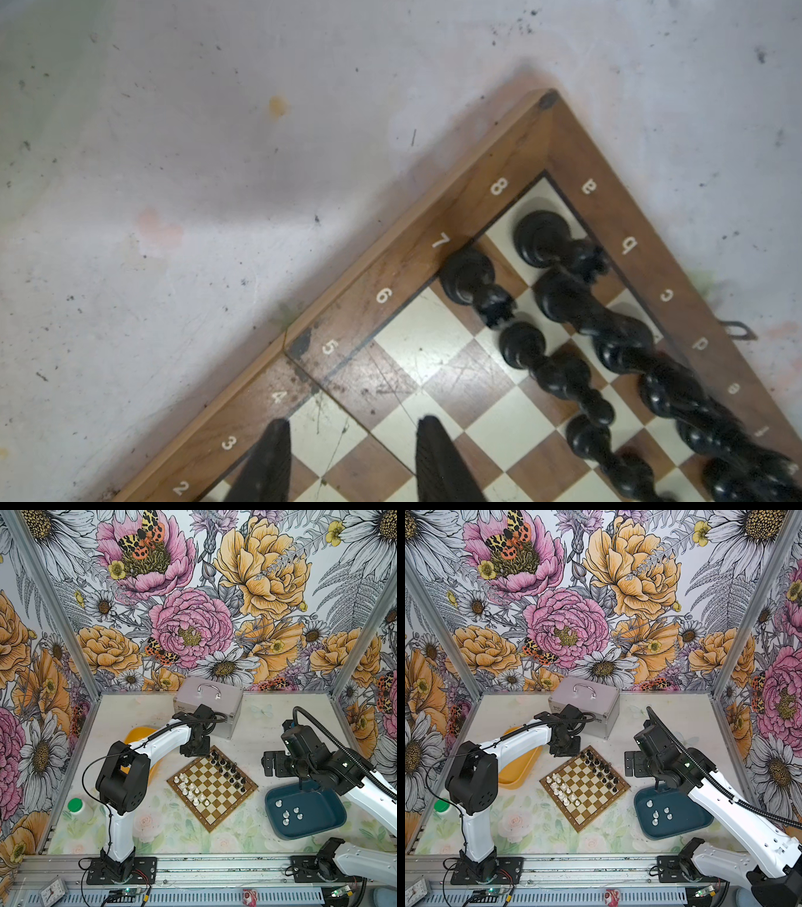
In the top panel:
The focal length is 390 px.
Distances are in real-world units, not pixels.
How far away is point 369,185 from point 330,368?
0.06 m

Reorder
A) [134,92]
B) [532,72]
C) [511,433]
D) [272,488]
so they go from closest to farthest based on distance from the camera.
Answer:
[272,488], [134,92], [532,72], [511,433]

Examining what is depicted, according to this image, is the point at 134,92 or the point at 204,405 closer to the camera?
the point at 134,92

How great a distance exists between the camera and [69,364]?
13.9 cm

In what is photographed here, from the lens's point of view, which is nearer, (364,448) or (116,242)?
(116,242)

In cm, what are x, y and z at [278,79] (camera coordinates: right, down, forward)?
(-4.1, -5.3, 12.4)

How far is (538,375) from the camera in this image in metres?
0.15

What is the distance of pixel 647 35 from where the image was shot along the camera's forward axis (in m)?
0.14

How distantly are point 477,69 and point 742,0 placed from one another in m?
0.09

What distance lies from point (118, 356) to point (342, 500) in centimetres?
9.9

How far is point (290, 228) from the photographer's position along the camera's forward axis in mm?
139

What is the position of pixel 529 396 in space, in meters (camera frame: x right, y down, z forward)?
(0.046, 0.050, 0.158)

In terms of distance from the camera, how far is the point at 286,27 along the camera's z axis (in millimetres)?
120

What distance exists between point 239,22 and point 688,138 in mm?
163

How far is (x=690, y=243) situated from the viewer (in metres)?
0.17

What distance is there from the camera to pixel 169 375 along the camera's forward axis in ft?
0.48

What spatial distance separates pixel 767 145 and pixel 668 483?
13.0 centimetres

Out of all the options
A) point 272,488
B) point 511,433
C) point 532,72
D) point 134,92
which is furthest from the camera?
point 511,433

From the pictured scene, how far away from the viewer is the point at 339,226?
0.465 ft

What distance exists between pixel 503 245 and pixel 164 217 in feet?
0.39

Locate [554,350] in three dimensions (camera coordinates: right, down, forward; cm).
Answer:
(5.5, 3.3, 15.4)

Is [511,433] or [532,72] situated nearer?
[532,72]

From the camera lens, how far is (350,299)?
5.26 inches
